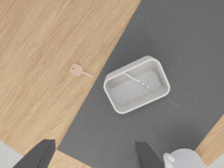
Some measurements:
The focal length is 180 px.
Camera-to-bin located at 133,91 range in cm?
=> ~39.5 centimeters.
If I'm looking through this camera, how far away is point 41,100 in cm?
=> ~41.2 centimeters.
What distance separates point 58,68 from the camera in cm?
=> ~39.3 centimeters.
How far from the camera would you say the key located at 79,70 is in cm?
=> ~38.9 centimeters.
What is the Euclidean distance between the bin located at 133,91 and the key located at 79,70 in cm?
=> ~12.3 centimeters.
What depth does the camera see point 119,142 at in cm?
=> ~43.1 centimeters.
